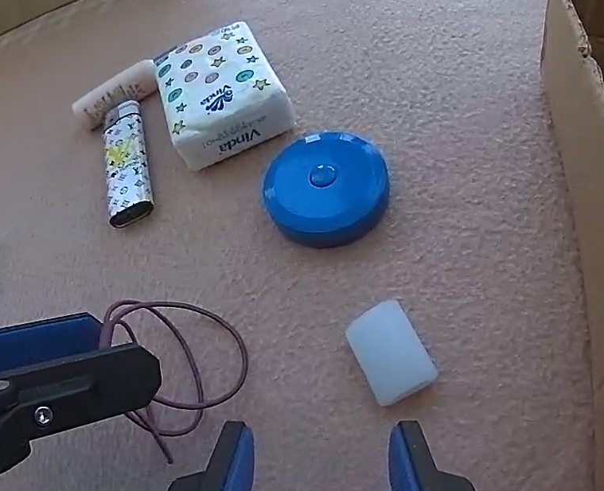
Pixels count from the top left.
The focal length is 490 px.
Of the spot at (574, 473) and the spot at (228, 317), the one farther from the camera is the spot at (228, 317).
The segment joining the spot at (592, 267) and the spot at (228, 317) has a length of thirteen centimetres.
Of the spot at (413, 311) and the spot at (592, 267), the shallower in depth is the spot at (592, 267).
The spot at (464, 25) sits twenty-four centimetres from the camera.
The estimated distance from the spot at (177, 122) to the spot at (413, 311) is thirteen centimetres.
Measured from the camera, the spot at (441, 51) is twenty-three centimetres away.
